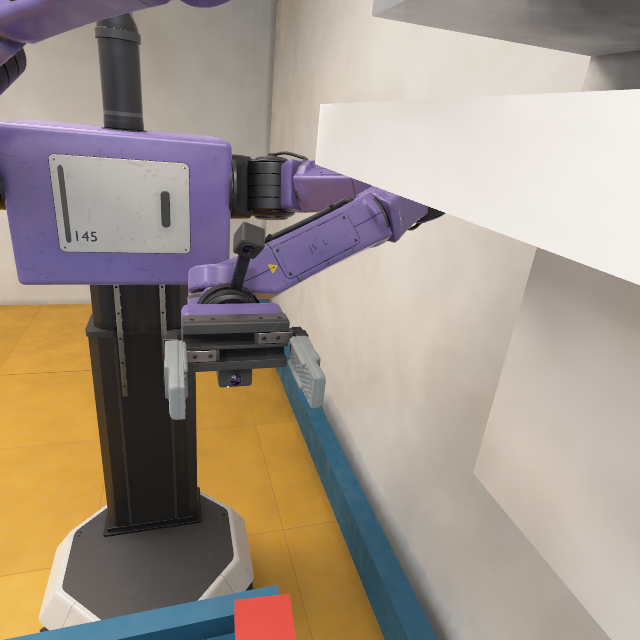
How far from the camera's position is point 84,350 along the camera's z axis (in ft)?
8.463

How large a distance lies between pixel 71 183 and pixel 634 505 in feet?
2.558

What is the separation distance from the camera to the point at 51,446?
1.843 m

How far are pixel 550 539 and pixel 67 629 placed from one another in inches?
16.46

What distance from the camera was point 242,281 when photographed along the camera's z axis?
46.1 cm

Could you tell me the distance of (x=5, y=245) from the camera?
2.896 meters

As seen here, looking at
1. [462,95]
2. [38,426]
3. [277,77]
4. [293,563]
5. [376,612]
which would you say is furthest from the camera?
[277,77]

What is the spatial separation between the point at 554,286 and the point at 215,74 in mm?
3001

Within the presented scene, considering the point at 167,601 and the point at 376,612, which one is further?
the point at 376,612

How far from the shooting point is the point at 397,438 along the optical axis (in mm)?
1387

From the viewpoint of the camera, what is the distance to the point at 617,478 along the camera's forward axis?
13.19 inches

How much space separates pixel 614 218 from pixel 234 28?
322.0cm

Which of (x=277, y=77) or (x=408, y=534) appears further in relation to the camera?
(x=277, y=77)

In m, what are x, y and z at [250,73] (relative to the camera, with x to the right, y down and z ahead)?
(-0.439, -1.559, 2.898)

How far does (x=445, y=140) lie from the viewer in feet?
0.714

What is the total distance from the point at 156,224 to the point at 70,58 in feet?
8.414

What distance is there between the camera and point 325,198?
2.436 feet

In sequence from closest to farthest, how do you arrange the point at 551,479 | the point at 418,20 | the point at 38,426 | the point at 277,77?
the point at 418,20
the point at 551,479
the point at 38,426
the point at 277,77

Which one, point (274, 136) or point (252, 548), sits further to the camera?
point (274, 136)

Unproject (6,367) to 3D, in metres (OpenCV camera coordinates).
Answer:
(-1.603, 0.243, 2.344)

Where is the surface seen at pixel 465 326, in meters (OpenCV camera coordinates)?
(0.331, 0.015, 1.043)

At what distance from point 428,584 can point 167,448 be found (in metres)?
0.783

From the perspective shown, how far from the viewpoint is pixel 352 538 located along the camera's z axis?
4.719ft
